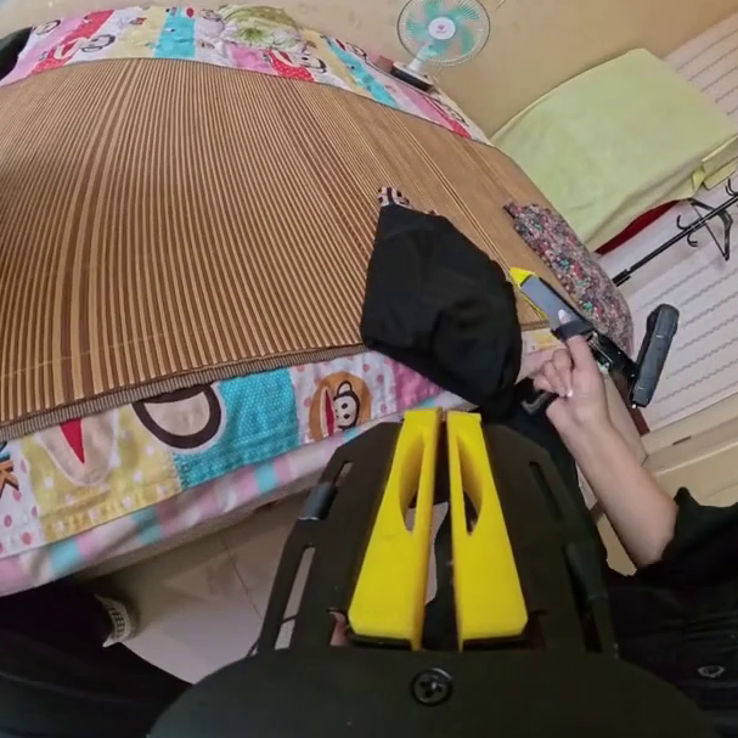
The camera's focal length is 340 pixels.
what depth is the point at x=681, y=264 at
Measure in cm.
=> 146.2 cm
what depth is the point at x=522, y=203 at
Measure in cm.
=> 84.4 cm
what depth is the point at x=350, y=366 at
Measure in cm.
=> 31.5 cm
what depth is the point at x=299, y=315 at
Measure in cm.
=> 31.7 cm
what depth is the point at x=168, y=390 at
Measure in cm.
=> 22.5 cm
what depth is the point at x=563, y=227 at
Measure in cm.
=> 84.8 cm
